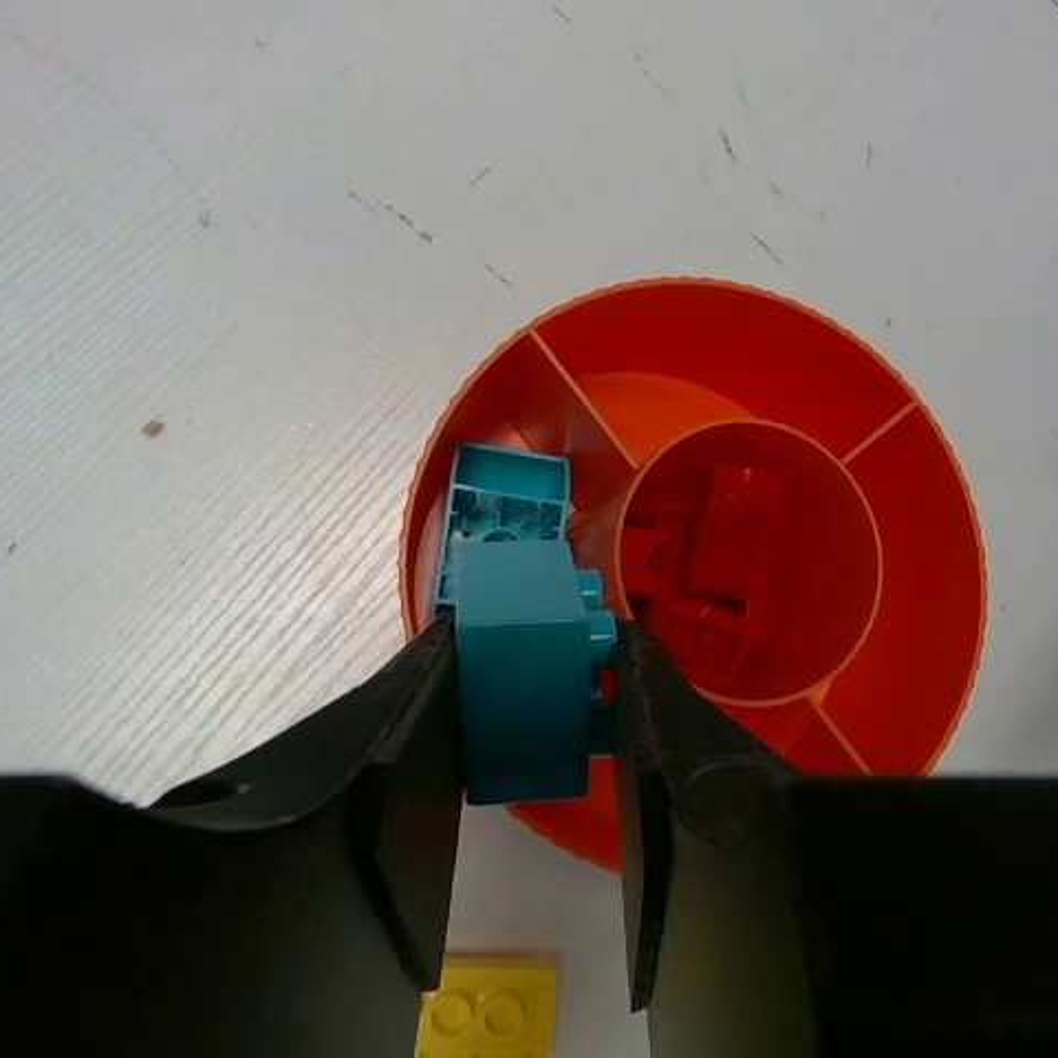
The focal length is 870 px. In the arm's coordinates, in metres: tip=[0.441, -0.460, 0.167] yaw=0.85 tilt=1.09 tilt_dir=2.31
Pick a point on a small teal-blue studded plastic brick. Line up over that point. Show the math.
Small teal-blue studded plastic brick: pixel (527, 697)
Spot straight below the gripper: (543, 634)
Gap right in the image ≈ -0.004 m
Gap up in the image ≈ -0.010 m
Image right, in the arm's axes = (cos(yaw), sin(yaw)) = (cos(0.85), sin(0.85)) = (0.660, 0.751)
Image up, in the arm's axes = (-sin(yaw), cos(yaw)) = (-0.751, 0.660)
Move = gap right × image right + gap up × image up = -0.004 × (0.660, 0.751) + (-0.010) × (-0.751, 0.660) = (0.005, -0.010) m
New position = tip + move = (0.441, -0.460) + (0.005, -0.010) = (0.446, -0.470) m
Distance to move = √(0.005² + (-0.010)²) = 0.011 m
Lined up before moving (within 0.02 m)? 0.011 < 0.02, so yes
